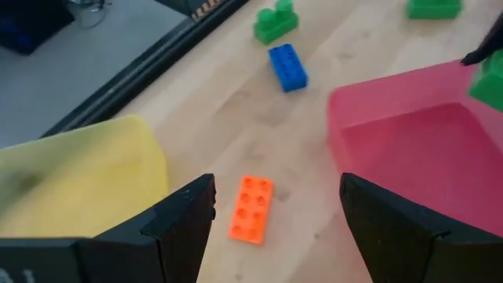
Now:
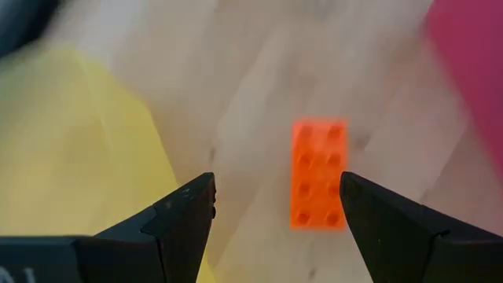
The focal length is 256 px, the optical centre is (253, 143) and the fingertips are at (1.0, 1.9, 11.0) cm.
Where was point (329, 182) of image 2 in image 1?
[255, 211]
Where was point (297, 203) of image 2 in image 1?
[235, 220]
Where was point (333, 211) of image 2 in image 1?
[254, 227]
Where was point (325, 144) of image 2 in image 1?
[257, 189]
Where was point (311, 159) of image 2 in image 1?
[247, 196]
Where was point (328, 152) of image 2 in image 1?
[257, 194]
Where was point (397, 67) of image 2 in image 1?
[308, 158]
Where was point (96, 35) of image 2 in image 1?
[151, 112]
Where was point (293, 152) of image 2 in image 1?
[238, 191]
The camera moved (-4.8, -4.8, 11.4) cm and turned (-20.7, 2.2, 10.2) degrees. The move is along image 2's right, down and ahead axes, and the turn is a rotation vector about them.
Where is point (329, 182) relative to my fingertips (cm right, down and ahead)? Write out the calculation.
Match in image 1: (255, 211)
Lens distortion: small
Without the rotation = (255, 211) rotated by (20.7, -2.2, -10.2) degrees = (249, 117)
Parallax in x = 249 - 329 = -80 px
Pixels from centre = 249 - 253 = -4 px
Depth = (focal length * move right - pixels from centre * move ahead) / parallax = (256 * (-4.8) - (-4) * 11.4) / (-80) = (-1228.8 - (-45.6)) / (-80) = -1183.2 / (-80) = 14.8 cm
Right of the camera = (x - centre x) * depth / focal length = (329 - 253) * 14.8 / 256 = 4.4 cm
Down from the camera = (y - centre y) * depth / focal length = (182 - 143) * 14.8 / 256 = 2.3 cm
Offset = (right, down, depth) - fingertips = (4.4, 2.3, 14.8) - (1.0, 1.9, 11.0) = (3.4, 0.4, 3.8) cm
Would the fingertips close on that exact spot? no
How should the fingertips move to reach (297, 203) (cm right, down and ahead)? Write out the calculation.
Match in image 1: (235, 220)
Lens distortion: small
Without the rotation = (235, 220) rotated by (20.7, -2.2, -10.2) degrees = (231, 129)
Parallax in y = 129 - 203 = -74 px
Pixels from centre = 129 - 143 = -14 px
Depth = (focal length * move down - pixels from centre * move ahead) / parallax = (256 * (-4.8) - (-14) * 11.4) / (-74) = (-1228.8 - (-159.6)) / (-74) = -1069.2 / (-74) = 14.4 cm
Right of the camera = (x - centre x) * depth / focal length = (297 - 253) * 14.4 / 256 = 2.5 cm
Down from the camera = (y - centre y) * depth / focal length = (203 - 143) * 14.4 / 256 = 3.4 cm
Offset = (right, down, depth) - fingertips = (2.5, 3.4, 14.4) - (1.0, 1.9, 11.0) = (1.5, 1.5, 3.4) cm
Would the fingertips close on that exact spot? no
